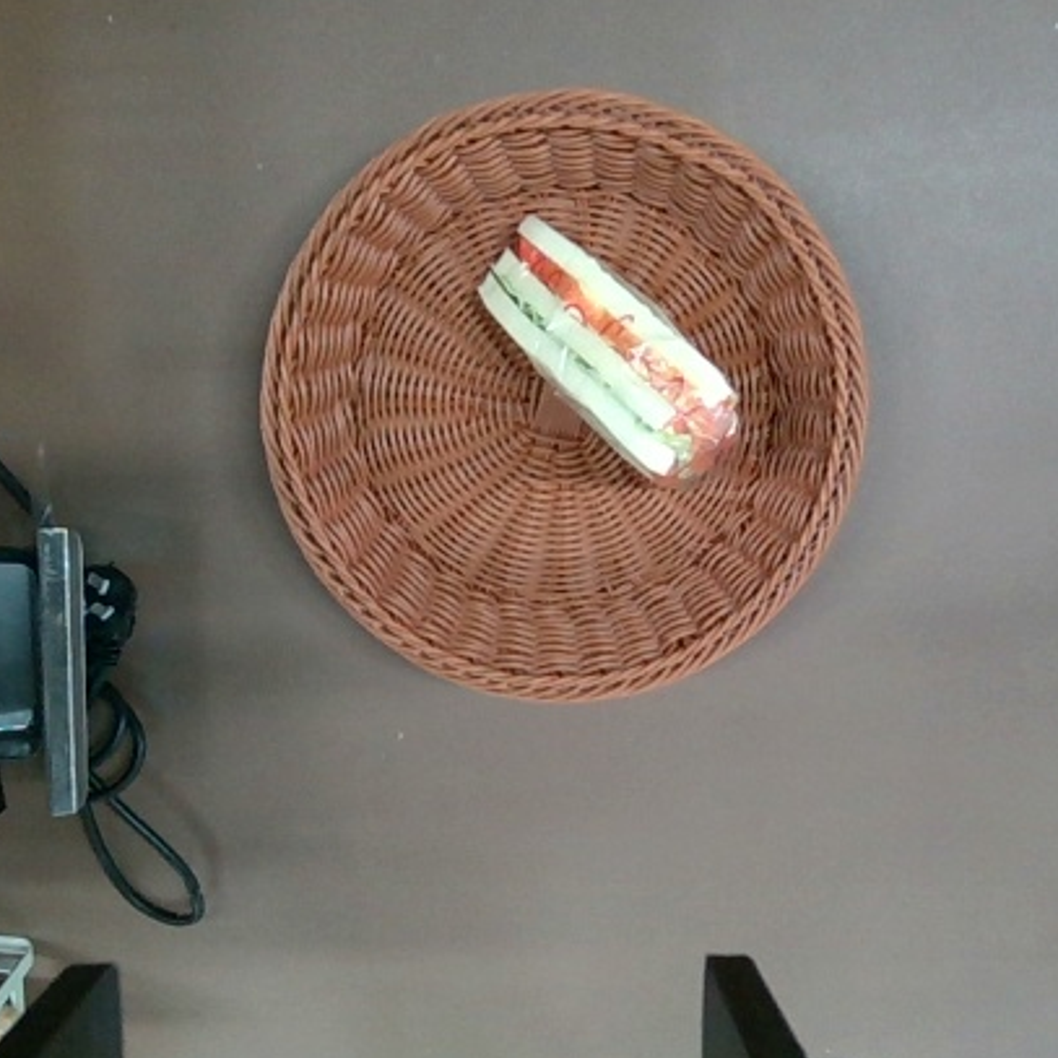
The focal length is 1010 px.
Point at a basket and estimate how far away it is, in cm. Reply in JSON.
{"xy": [393, 500], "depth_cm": 53.9}
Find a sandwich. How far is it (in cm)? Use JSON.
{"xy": [609, 349], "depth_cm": 44.0}
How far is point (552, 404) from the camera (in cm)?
52.0
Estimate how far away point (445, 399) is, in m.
0.521
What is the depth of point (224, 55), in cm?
48.8
